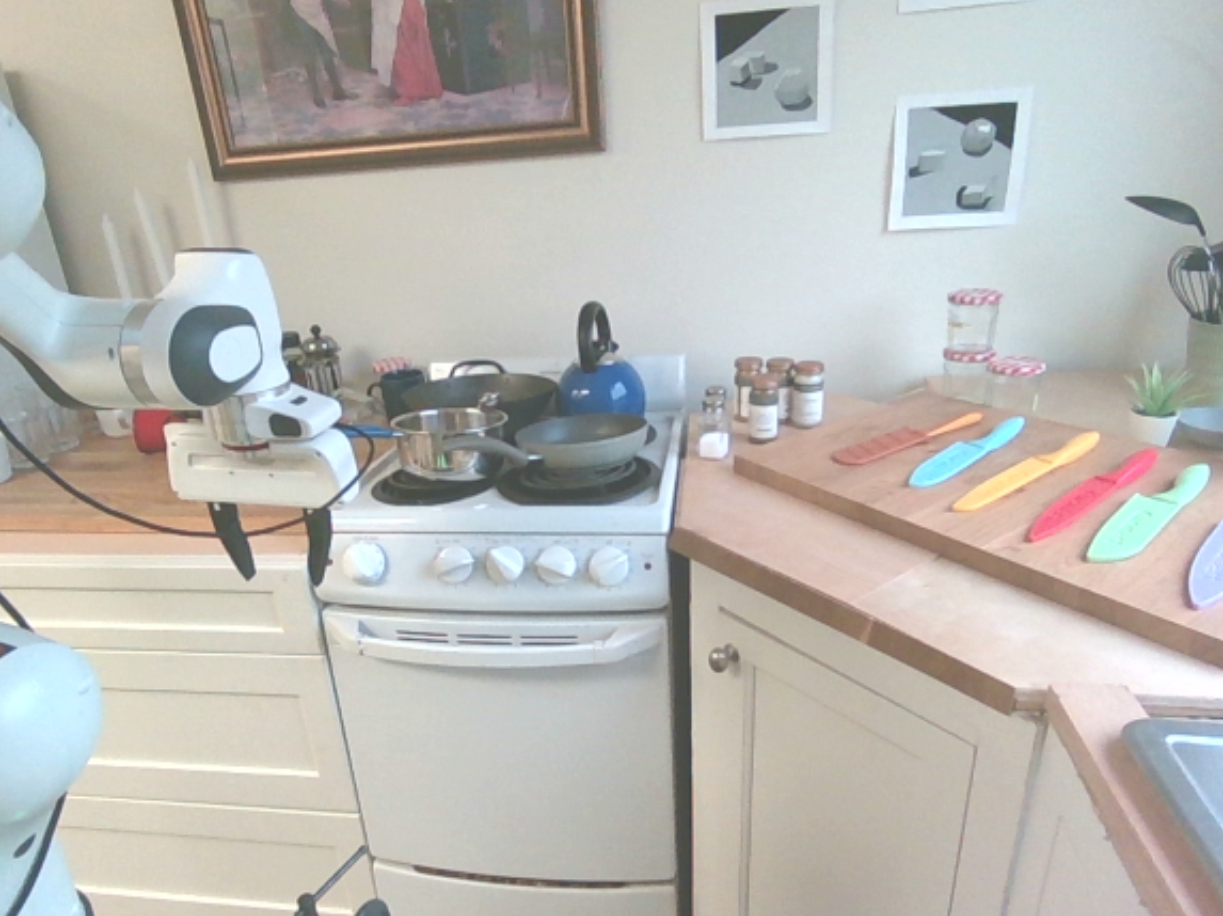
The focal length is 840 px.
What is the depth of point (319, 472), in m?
0.826
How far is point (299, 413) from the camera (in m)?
0.802
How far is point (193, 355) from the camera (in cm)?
68.4
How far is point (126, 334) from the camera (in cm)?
68.4
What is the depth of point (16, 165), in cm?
50.1
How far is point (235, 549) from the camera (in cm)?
90.5
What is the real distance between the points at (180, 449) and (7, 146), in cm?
40.3
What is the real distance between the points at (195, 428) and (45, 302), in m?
0.199
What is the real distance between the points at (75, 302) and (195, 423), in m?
0.176
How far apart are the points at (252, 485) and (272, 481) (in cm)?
2.4
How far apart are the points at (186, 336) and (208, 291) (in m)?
0.062
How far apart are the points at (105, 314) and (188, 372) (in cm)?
9.1
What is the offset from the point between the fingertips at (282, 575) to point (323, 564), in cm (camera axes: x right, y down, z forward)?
4.9, -1.3, -1.7
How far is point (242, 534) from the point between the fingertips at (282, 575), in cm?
6.1
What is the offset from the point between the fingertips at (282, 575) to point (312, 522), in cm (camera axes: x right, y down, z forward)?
4.9, -6.0, -5.5
